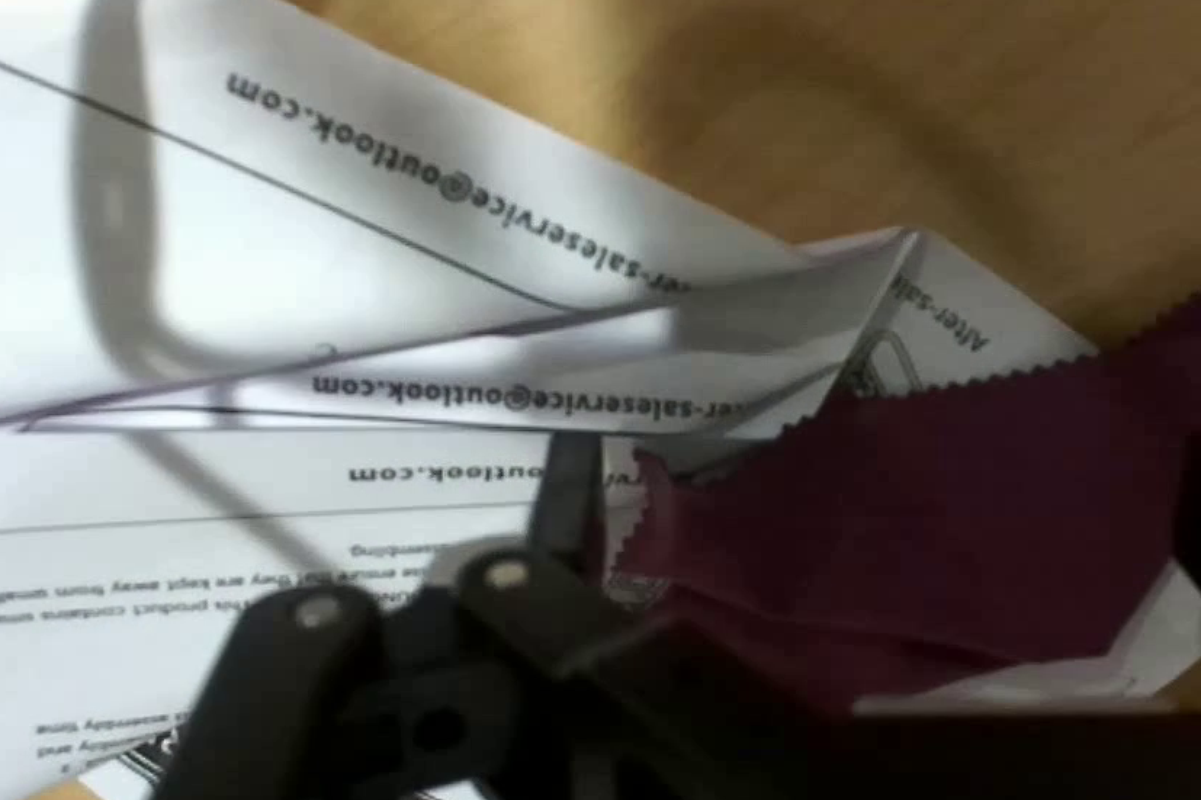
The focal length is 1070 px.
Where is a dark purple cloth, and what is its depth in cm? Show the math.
Position in the image: (940, 527)
Opposite edges: (943, 388), (1035, 661)
Span in pixels = sqrt((1035 - 943)^2 + (661 - 388)^2) = 288 px
Physical span ≈ 6.1 cm
Distance from the camera = focal length * physical span / span in pixels = 1070 * 6.1 / 288 = 22.7 cm
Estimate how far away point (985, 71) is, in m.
0.188
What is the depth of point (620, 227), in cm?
19.7
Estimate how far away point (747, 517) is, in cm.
21.1
